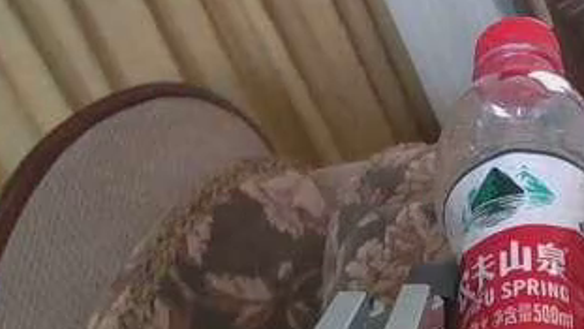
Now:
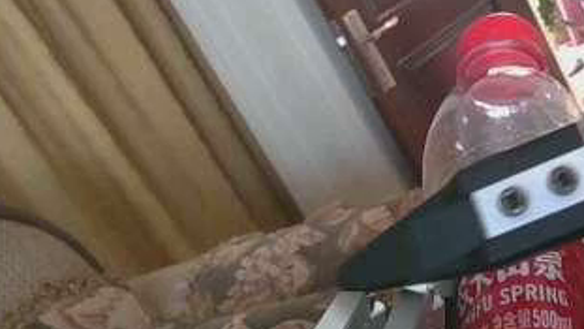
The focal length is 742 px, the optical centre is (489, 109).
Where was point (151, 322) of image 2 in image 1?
[325, 206]
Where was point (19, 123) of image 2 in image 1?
[212, 26]
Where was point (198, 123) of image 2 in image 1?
[358, 47]
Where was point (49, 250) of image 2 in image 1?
[242, 134]
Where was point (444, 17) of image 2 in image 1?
out of view
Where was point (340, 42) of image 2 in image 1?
out of view
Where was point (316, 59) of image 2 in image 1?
out of view
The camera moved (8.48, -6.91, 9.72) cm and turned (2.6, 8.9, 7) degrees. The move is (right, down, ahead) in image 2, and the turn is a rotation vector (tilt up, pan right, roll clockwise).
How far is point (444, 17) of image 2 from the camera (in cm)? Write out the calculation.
Same point in image 1: out of view, so can't triangulate
Estimated depth: about 222.5 cm
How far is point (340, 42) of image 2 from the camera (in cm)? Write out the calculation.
Same point in image 1: out of view, so can't triangulate
Estimated depth: about 195.0 cm
